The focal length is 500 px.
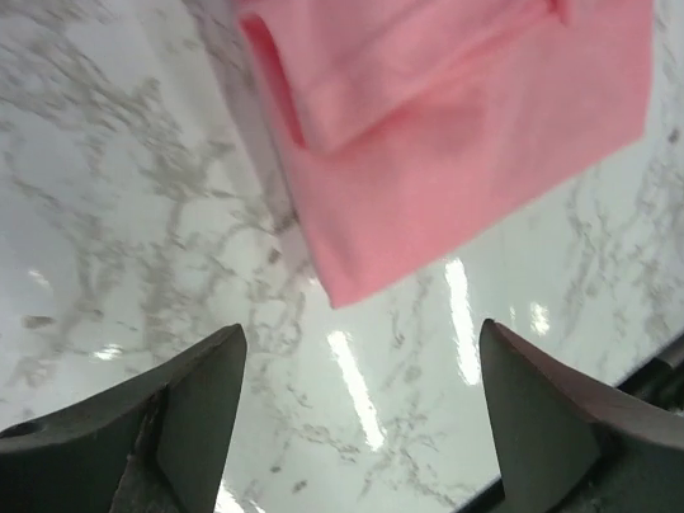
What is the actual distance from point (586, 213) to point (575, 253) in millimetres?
28

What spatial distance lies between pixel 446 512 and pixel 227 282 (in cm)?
28.6

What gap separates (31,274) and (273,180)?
9.5 cm

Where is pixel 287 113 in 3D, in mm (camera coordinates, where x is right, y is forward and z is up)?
(-18, 170, 48)

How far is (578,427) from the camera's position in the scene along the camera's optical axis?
0.08m

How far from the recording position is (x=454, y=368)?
317 millimetres

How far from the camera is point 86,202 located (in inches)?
7.04

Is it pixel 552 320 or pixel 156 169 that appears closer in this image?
pixel 156 169

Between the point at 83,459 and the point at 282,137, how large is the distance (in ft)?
0.43

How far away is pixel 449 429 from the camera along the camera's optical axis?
340mm

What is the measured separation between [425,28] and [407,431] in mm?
240

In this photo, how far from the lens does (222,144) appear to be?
0.635 feet

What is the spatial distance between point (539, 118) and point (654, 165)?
0.15 m

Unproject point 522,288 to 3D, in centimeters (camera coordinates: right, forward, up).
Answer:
(11.7, 31.8, -2.1)

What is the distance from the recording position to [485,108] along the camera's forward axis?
215 mm

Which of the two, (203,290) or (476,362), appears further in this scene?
(476,362)

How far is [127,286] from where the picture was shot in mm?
197

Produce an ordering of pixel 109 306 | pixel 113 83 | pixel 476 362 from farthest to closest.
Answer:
pixel 476 362
pixel 109 306
pixel 113 83

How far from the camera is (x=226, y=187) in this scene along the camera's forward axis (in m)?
0.20

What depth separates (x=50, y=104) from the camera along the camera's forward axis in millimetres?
163

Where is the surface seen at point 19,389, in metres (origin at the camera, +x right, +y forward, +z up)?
(-0.123, 0.192, -0.051)

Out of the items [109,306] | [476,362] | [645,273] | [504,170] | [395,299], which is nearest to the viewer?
[109,306]
